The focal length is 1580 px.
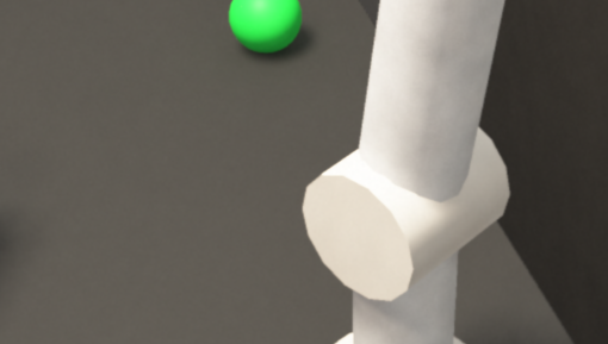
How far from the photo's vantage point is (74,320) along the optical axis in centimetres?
100.5

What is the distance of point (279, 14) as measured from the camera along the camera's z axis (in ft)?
3.97

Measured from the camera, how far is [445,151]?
77.4 cm

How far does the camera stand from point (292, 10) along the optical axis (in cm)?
121.9

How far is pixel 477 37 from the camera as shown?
0.73 m

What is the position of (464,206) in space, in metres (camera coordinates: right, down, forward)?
(0.082, 0.018, 0.810)

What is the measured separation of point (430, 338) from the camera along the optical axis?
860 millimetres

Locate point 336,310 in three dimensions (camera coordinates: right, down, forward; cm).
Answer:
(2.1, 8.8, 100.8)

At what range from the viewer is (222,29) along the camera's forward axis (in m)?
1.28

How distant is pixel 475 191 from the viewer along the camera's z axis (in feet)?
2.67

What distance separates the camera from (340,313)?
3.300 ft
